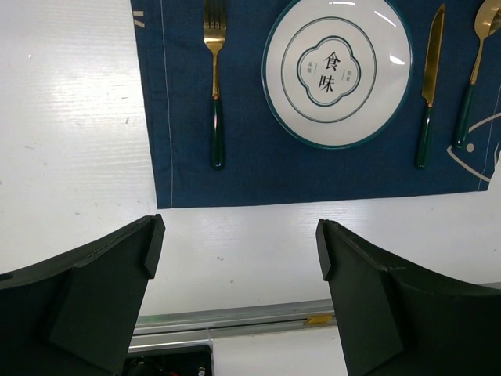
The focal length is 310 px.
* **fingertips nearer the cloth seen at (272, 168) or the gold spoon:** the cloth
* **the knife L/R of the fingertips:** right
* **forward reach from fingertips to the knife:** 30.3 centimetres
* **the plate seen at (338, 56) left or right of hand:** right
